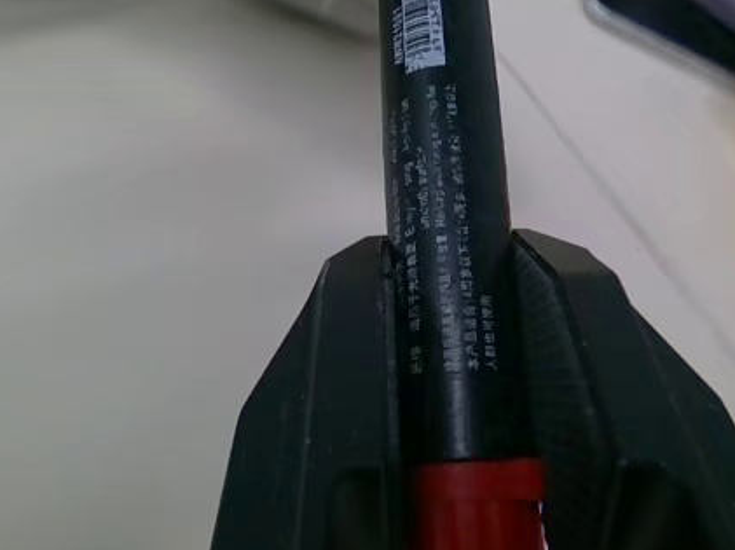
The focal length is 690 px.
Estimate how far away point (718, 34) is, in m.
0.440
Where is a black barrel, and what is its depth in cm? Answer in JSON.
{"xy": [463, 398], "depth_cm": 7.8}
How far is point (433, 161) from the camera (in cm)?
9.3
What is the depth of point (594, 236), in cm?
29.1
